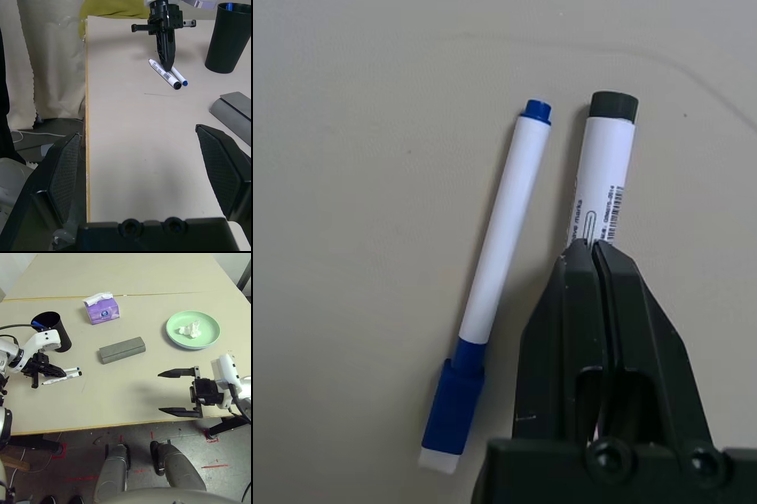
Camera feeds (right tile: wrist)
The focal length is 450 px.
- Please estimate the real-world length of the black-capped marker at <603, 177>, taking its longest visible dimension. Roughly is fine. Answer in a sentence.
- My estimate is 44 mm.
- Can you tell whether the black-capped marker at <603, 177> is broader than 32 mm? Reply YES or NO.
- NO.
